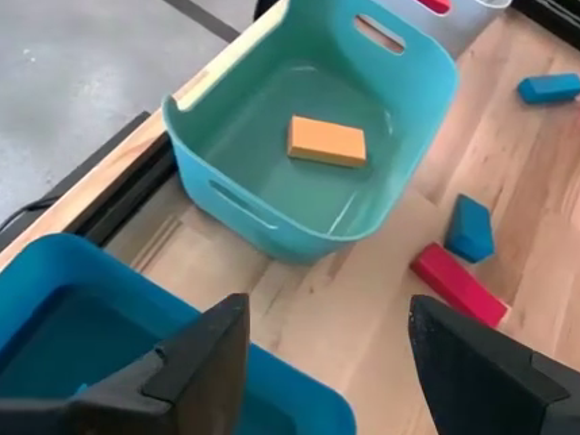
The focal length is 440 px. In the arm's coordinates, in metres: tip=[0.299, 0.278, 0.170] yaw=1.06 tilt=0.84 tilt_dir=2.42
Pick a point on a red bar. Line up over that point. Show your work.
Red bar: at (457, 283)
Going straight down, the gripper lands at: (247, 401)
Error right in the picture ≈ 0.150 m
Error up in the picture ≈ 0.085 m
Picture right, in the arm's axes = (cos(yaw), sin(yaw)) = (cos(1.06), sin(1.06)) = (0.489, 0.872)
Picture up, in the arm's axes = (-sin(yaw), cos(yaw)) = (-0.872, 0.489)
Move = error right × picture right + error up × picture up = 0.150 × (0.489, 0.872) + 0.085 × (-0.872, 0.489) = (-0.001, 0.172) m
New position = tip + move = (0.299, 0.278) + (-0.001, 0.172) = (0.298, 0.450) m
Distance to move = √((-0.001)² + 0.172²) = 0.172 m
Lined up before moving (within 0.02 m)? 0.172 ≥ 0.02, so no
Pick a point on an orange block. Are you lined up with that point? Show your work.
Orange block: at (329, 139)
Going straight down, the gripper lands at: (247, 401)
Error right in the picture ≈ 0.051 m
Error up in the picture ≈ 0.193 m
Picture right, in the arm's axes = (cos(yaw), sin(yaw)) = (cos(1.06), sin(1.06)) = (0.489, 0.872)
Picture up, in the arm's axes = (-sin(yaw), cos(yaw)) = (-0.872, 0.489)
Move = error right × picture right + error up × picture up = 0.051 × (0.489, 0.872) + 0.193 × (-0.872, 0.489) = (-0.143, 0.139) m
New position = tip + move = (0.299, 0.278) + (-0.143, 0.139) = (0.156, 0.417) m
Distance to move = √((-0.143)² + 0.139²) = 0.199 m
Lined up (within 0.02 m)? 0.199 ≥ 0.02, so no
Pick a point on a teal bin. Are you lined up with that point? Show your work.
Teal bin: at (256, 211)
Going straight down, the gripper lands at: (247, 401)
Error right in the picture ≈ -0.009 m (measured parallel to the ground, though from here the point appears right of the landing spot)
Error up in the picture ≈ 0.095 m
Picture right, in the arm's axes = (cos(yaw), sin(yaw)) = (cos(1.06), sin(1.06)) = (0.489, 0.872)
Picture up, in the arm's axes = (-sin(yaw), cos(yaw)) = (-0.872, 0.489)
Move = error right × picture right + error up × picture up = -0.009 × (0.489, 0.872) + 0.095 × (-0.872, 0.489) = (-0.087, 0.039) m
New position = tip + move = (0.299, 0.278) + (-0.087, 0.039) = (0.212, 0.317) m
Distance to move = √((-0.087)² + 0.039²) = 0.095 m
Lined up (within 0.02 m)? 0.095 ≥ 0.02, so no
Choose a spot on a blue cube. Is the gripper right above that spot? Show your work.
Blue cube: at (471, 228)
Going straight down, the gripper lands at: (247, 401)
Error right in the picture ≈ 0.167 m
Error up in the picture ≈ 0.130 m
Picture right, in the arm's axes = (cos(yaw), sin(yaw)) = (cos(1.06), sin(1.06)) = (0.489, 0.872)
Picture up, in the arm's axes = (-sin(yaw), cos(yaw)) = (-0.872, 0.489)
Move = error right × picture right + error up × picture up = 0.167 × (0.489, 0.872) + 0.130 × (-0.872, 0.489) = (-0.032, 0.209) m
New position = tip + move = (0.299, 0.278) + (-0.032, 0.209) = (0.267, 0.487) m
Distance to move = √((-0.032)² + 0.209²) = 0.211 m
Lined up (within 0.02 m)? 0.211 ≥ 0.02, so no
